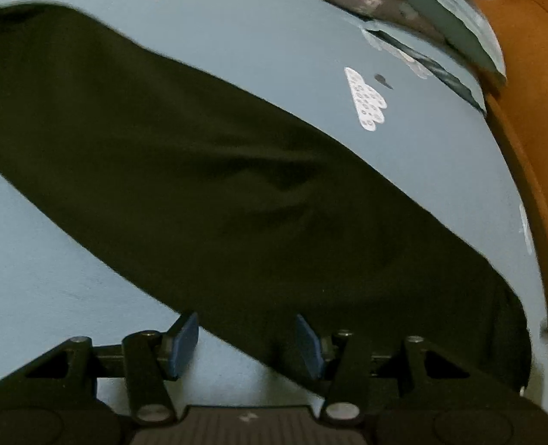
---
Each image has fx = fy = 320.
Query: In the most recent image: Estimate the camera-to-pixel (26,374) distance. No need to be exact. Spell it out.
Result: six centimetres
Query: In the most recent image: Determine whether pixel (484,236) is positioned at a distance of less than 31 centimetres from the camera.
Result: no
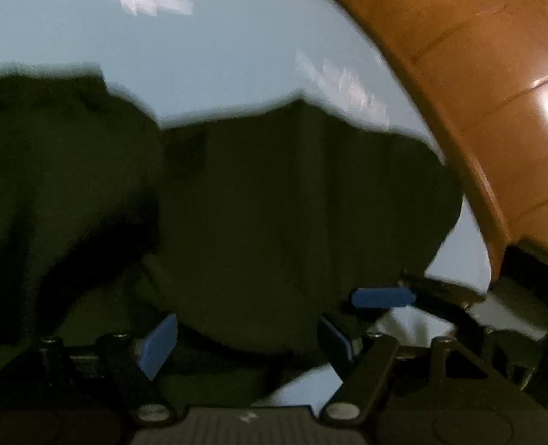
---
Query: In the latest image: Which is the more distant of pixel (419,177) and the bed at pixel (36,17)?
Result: pixel (419,177)
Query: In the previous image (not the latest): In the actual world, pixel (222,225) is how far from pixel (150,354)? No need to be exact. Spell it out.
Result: fourteen centimetres
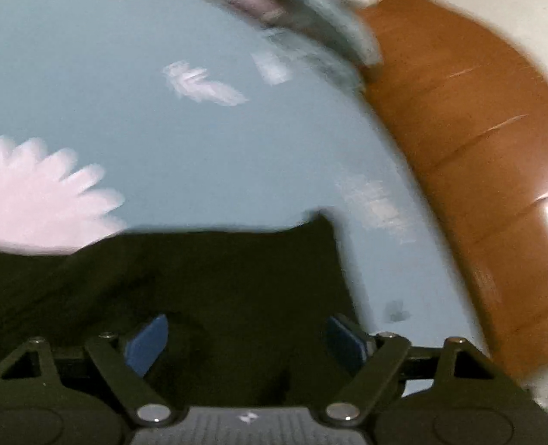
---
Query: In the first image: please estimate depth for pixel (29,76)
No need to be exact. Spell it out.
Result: twenty-one centimetres
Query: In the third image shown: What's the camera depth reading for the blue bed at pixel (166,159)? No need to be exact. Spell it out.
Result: twenty-eight centimetres
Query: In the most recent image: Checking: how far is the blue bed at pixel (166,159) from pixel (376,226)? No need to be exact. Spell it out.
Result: thirty-nine centimetres
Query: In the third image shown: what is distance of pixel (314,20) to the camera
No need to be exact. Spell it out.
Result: eighty-seven centimetres
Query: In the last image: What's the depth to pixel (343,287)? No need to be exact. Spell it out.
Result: thirty-three centimetres
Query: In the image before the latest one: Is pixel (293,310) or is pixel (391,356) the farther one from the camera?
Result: pixel (293,310)
